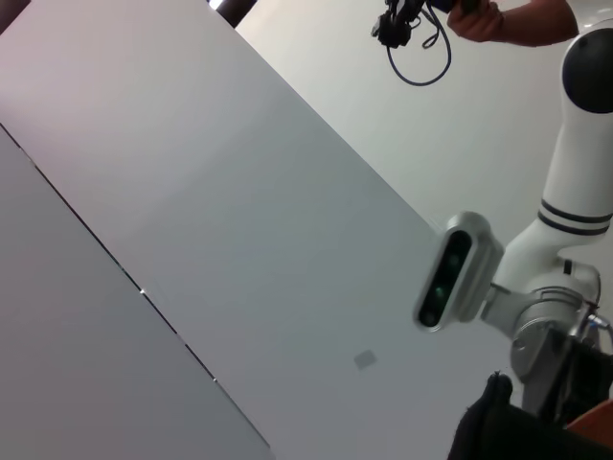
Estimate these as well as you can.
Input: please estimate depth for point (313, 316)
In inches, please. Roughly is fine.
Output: Approx. 34 inches
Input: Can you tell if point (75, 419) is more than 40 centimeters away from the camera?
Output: Yes
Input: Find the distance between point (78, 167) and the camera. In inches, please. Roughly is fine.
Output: Approx. 39 inches
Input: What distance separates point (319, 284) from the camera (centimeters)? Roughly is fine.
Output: Approx. 87 centimeters
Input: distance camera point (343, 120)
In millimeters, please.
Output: Approx. 1960 millimeters
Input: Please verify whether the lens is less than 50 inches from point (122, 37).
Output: Yes
